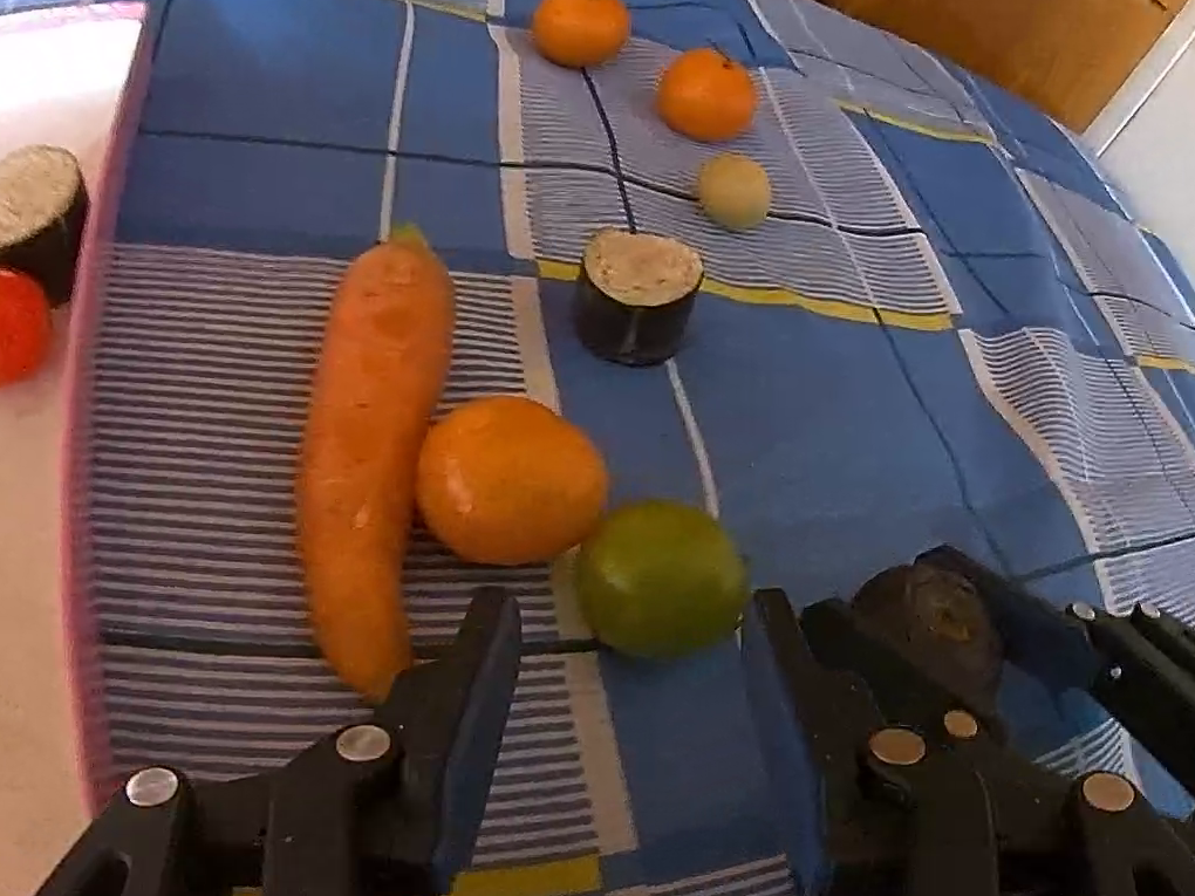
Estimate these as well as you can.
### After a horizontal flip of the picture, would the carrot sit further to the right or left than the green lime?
right

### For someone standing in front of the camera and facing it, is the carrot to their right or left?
right

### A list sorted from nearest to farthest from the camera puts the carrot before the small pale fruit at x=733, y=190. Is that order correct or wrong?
correct

